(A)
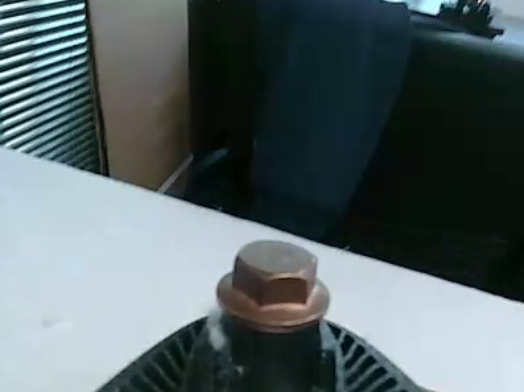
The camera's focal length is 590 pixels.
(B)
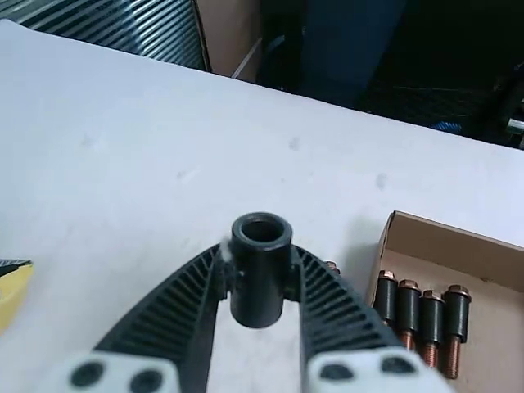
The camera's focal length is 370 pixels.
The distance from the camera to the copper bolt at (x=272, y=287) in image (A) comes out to 10.9 cm.
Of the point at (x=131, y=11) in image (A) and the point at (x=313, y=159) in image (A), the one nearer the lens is the point at (x=313, y=159) in image (A).
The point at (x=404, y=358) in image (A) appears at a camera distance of 42.6 cm.
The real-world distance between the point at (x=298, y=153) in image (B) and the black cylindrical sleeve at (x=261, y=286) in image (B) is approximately 33.9 cm.
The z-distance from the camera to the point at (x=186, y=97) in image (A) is 157.5 cm.
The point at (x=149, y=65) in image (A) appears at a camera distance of 135.1 cm.
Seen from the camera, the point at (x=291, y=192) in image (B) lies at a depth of 40.5 cm.
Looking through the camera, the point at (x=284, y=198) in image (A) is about 58.6 cm away.
